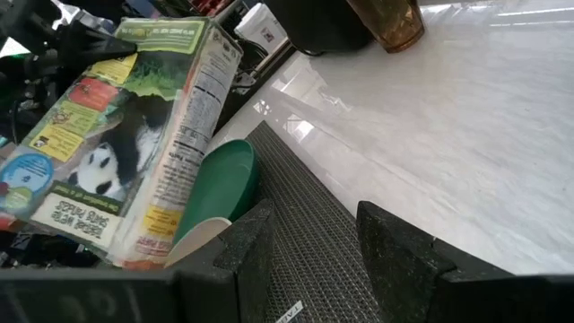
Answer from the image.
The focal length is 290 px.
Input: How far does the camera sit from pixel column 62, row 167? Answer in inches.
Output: 11.3 inches, roughly.
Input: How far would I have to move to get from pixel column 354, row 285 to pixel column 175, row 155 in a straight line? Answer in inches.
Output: Straight line: 8.0 inches.
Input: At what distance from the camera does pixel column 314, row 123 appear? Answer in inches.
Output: Estimated at 18.9 inches.
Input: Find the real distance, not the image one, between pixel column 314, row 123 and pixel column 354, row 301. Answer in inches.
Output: I get 11.6 inches.
